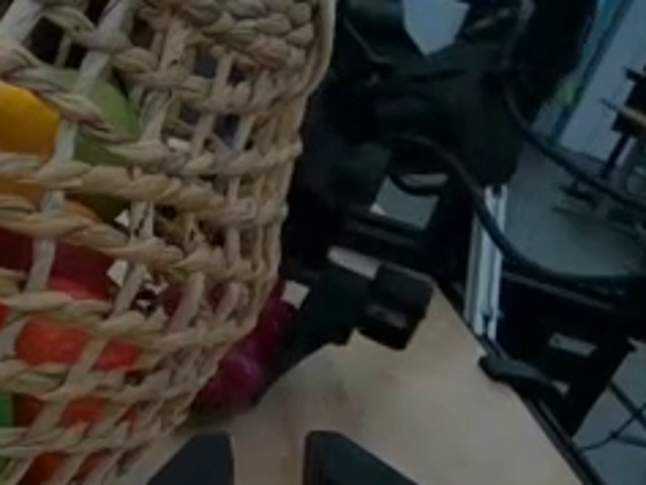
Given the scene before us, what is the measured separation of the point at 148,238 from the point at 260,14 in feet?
0.27

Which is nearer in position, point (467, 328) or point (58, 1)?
point (58, 1)

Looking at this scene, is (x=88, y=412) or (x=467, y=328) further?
(x=467, y=328)

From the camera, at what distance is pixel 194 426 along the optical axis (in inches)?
15.97

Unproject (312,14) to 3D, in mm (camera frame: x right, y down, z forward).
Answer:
(-5, -74, 301)

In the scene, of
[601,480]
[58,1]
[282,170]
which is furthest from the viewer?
[601,480]

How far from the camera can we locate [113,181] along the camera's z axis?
0.22m

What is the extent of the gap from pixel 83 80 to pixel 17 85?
0.02m

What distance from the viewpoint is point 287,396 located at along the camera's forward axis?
1.552 ft

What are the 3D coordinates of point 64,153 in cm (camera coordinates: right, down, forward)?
(-6.2, -2.1, 20.7)

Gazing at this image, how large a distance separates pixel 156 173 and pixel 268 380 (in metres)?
0.23

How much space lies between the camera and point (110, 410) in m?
0.25

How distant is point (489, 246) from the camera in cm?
80.6

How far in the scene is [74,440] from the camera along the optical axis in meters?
0.24

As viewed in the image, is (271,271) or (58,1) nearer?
(58,1)

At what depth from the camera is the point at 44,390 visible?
218 mm

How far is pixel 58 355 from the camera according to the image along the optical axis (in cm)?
22.4

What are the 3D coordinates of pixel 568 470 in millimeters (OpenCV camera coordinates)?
(145, 137, 540)

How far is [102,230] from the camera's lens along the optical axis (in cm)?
21.8

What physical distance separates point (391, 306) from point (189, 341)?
0.22 metres

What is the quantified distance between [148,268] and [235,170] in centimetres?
4.7

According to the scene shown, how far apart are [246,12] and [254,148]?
4.3 cm

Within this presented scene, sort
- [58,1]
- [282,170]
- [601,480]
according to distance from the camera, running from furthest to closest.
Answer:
[601,480] → [282,170] → [58,1]
